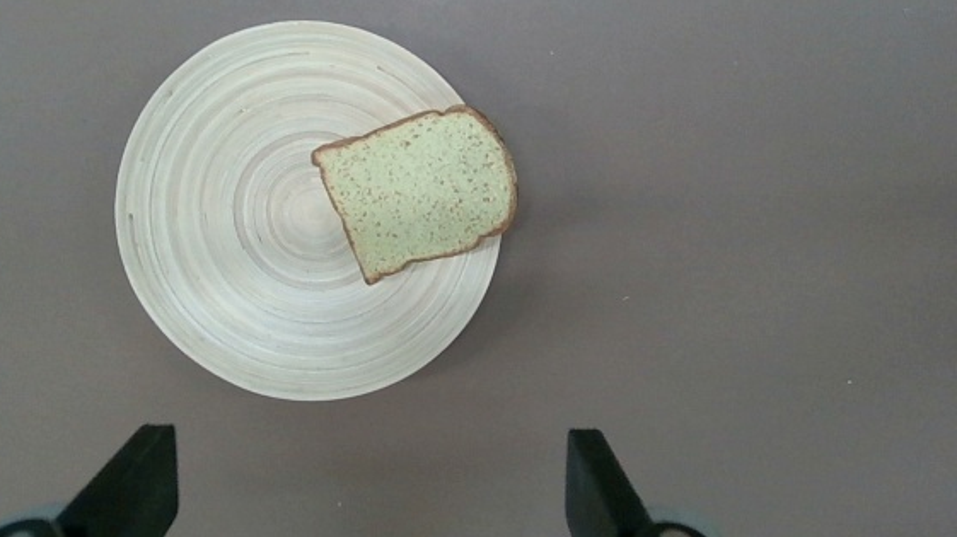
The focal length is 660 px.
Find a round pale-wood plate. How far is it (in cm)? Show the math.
Position in the image: (237, 259)
Endpoints: (250, 30), (351, 395)
Size in pixels = sqrt((351 - 250)^2 + (395 - 30)^2) = 379 px
Actual size ≈ 29.6 cm
Depth = focal length * actual size / size in pixels = 660 * 29.6 / 379 = 51.5 cm
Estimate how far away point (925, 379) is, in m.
0.560
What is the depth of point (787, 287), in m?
0.548
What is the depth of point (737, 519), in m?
0.587
